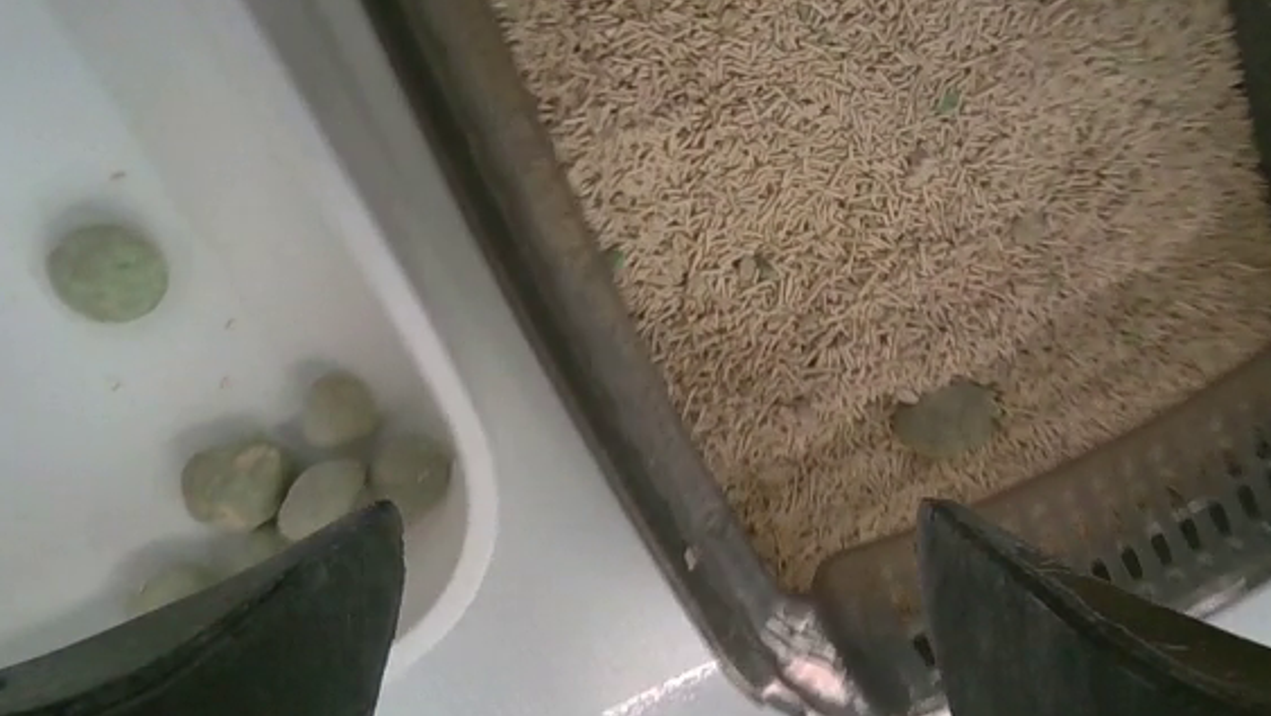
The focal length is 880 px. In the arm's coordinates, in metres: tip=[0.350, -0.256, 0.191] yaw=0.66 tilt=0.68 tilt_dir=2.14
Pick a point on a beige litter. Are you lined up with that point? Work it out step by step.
Beige litter: at (901, 132)
Where the gripper would land, going straight down: (638, 416)
Offset right in the image ≈ 0.091 m
Offset up in the image ≈ 0.081 m
Image right, in the arm's axes = (cos(yaw), sin(yaw)) = (cos(0.66), sin(0.66)) = (0.790, 0.613)
Image up, in the arm's axes = (-sin(yaw), cos(yaw)) = (-0.613, 0.790)
Move = offset right × image right + offset up × image up = 0.091 × (0.790, 0.613) + 0.081 × (-0.613, 0.790) = (0.022, 0.120) m
Target = tip + move = (0.350, -0.256) + (0.022, 0.120) = (0.372, -0.136) m
Length of the move = √(0.022² + 0.120²) = 0.122 m
Lined up (within 0.02 m)? 0.122 ≥ 0.02, so no
